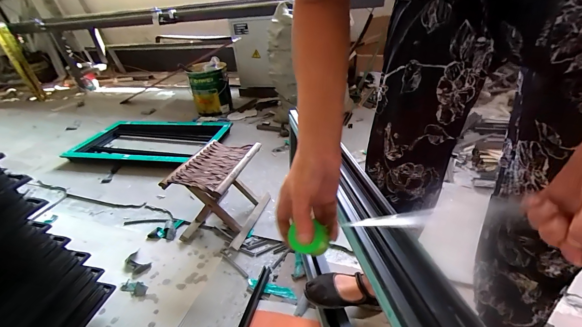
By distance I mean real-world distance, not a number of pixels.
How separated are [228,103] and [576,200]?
2.074 metres

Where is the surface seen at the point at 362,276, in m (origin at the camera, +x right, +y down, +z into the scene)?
(0.191, 0.303, 0.747)

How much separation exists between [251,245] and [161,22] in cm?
190.5

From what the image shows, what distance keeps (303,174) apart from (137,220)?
1128 mm

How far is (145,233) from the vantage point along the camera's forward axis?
1118 mm

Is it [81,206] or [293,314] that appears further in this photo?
[81,206]

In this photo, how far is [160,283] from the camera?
91.1 centimetres

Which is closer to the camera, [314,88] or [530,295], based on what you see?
[314,88]

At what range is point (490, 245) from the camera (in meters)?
0.636

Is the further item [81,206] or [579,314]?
[81,206]

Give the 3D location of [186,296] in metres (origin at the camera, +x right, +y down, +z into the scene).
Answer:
(-0.323, 0.411, 0.859)

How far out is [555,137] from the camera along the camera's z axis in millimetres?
399

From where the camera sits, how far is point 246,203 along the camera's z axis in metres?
1.307

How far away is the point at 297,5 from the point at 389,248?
1.145 ft

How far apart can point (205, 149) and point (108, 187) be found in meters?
0.697

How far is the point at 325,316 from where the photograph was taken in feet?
2.297

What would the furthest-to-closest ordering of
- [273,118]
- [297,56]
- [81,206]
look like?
[273,118]
[81,206]
[297,56]

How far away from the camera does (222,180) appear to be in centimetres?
93.0

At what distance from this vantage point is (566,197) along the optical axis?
0.890ft

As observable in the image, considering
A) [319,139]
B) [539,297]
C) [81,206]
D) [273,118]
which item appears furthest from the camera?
[273,118]

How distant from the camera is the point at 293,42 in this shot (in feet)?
1.273

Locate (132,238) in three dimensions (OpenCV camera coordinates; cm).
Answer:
(-62.3, 29.4, 109.5)

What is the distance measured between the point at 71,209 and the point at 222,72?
125.9 centimetres
